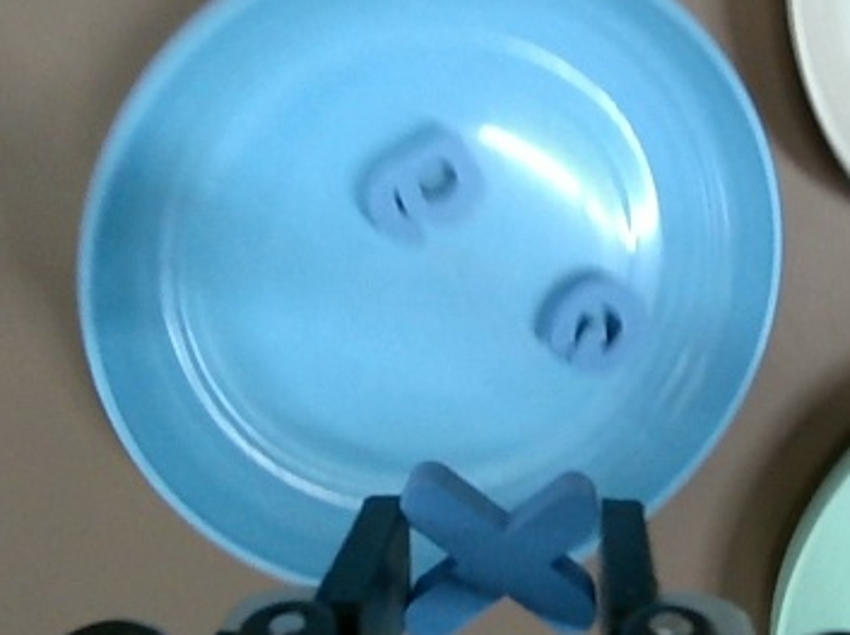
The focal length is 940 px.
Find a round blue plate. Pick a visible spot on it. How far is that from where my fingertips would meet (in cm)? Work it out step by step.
Where the fingertips would meet: pixel (502, 579), depth: about 16.4 cm
Round blue plate: pixel (299, 337), depth: about 26.9 cm
Ahead = object depth - fingertip depth = 26.9 - 16.4 = 10.5 cm
Right of the fingertips: about -6.5 cm
Down from the fingertips: about -3.0 cm
Straight-line distance = sqrt(ahead^2 + right^2 + down^2) = sqrt(10.5^2 + (-6.5)^2 + (-3.0)^2) = 12.7 cm
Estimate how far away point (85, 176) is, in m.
0.248
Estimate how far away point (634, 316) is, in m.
0.296
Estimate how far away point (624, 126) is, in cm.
28.1
